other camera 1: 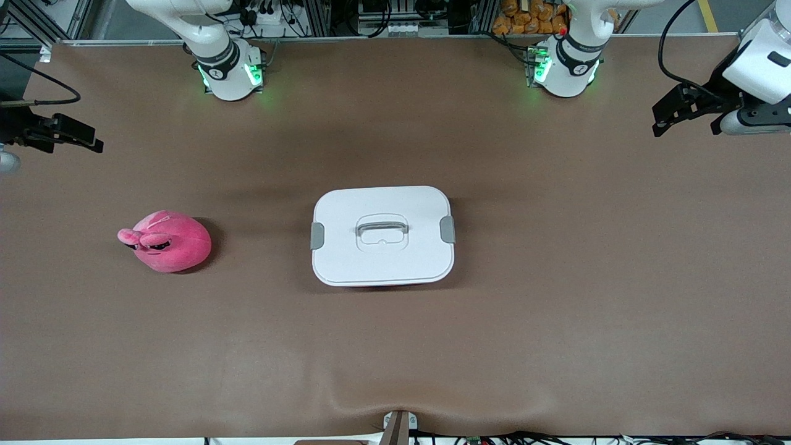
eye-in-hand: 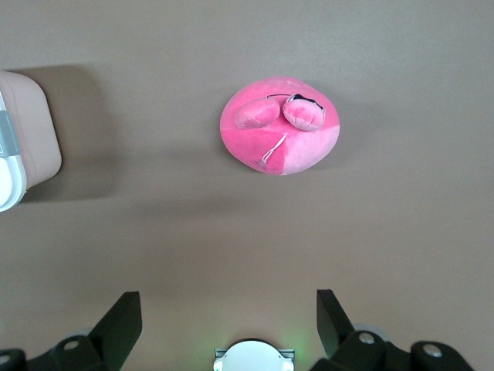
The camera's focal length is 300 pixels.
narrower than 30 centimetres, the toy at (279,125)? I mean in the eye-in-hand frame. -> yes
